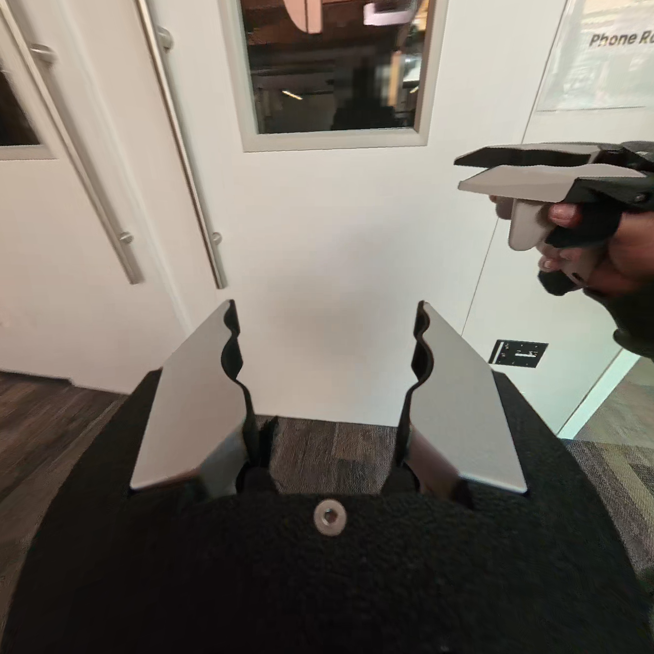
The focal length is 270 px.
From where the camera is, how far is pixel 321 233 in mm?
862

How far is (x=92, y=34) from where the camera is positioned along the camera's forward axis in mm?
684

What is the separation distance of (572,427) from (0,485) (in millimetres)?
2464

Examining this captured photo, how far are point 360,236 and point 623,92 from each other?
0.633 metres

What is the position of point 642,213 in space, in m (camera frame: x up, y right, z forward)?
(0.075, 0.207, 0.180)

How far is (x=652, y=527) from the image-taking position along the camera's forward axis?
3.238ft

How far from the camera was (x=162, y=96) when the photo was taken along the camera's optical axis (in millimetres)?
653

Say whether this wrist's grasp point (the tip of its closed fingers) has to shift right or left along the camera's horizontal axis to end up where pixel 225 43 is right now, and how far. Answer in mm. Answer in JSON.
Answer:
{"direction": "left", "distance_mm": 236}

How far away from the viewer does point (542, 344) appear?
96.4 centimetres

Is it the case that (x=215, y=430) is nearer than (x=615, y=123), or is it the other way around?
(x=215, y=430)

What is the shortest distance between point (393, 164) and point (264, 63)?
15.32 inches

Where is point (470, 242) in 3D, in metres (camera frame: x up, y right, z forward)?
(0.250, 0.425, 0.810)

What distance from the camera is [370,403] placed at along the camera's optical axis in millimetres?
1272

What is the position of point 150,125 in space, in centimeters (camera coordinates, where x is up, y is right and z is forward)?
(57.2, -50.2, 77.8)

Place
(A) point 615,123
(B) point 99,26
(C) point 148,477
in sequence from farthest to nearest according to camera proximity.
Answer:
(B) point 99,26 → (A) point 615,123 → (C) point 148,477

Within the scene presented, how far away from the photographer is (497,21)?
0.563m

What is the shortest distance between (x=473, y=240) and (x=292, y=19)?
2.279 ft

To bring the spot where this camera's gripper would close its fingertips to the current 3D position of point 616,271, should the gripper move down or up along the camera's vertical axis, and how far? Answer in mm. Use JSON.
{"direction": "up", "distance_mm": 29}

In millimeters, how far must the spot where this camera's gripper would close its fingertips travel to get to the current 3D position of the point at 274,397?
1283

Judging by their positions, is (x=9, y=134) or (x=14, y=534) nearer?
(x=9, y=134)

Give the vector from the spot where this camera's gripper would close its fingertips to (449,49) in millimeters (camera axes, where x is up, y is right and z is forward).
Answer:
(587, 265, 444)

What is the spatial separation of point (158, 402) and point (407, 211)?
843mm

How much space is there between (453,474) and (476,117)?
85.9 centimetres

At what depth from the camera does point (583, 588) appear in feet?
0.147

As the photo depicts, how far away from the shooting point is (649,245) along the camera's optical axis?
18.7cm

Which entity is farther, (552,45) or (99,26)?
(99,26)

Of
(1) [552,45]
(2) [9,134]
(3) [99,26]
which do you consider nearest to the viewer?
(1) [552,45]
